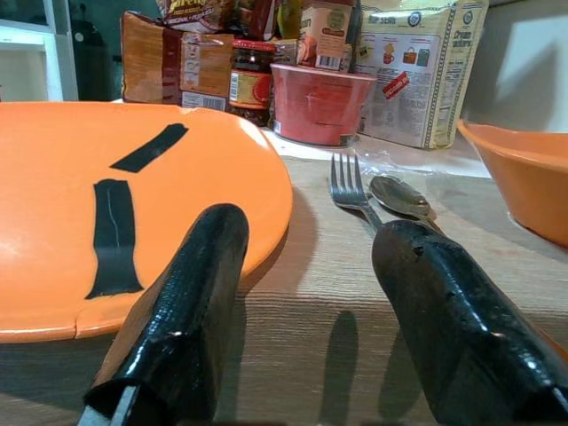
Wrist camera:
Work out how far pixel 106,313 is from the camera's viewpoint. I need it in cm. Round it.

11 centimeters

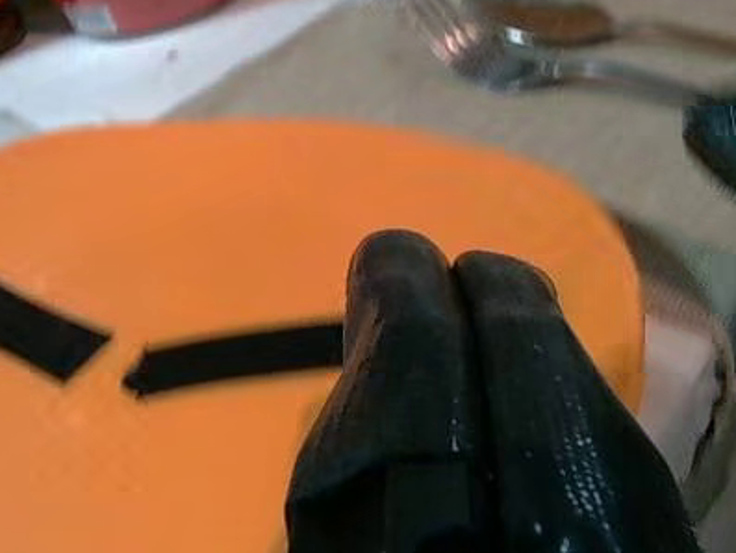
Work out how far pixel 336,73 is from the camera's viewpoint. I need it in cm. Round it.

31 centimeters

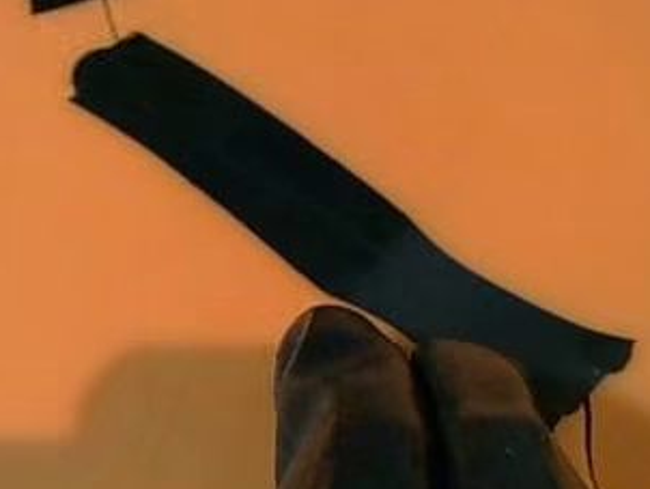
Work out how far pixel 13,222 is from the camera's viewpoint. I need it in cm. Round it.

13 centimeters

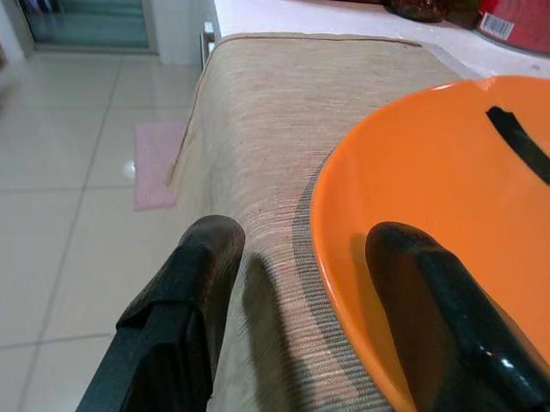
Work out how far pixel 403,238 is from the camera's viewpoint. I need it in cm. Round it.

9 centimeters

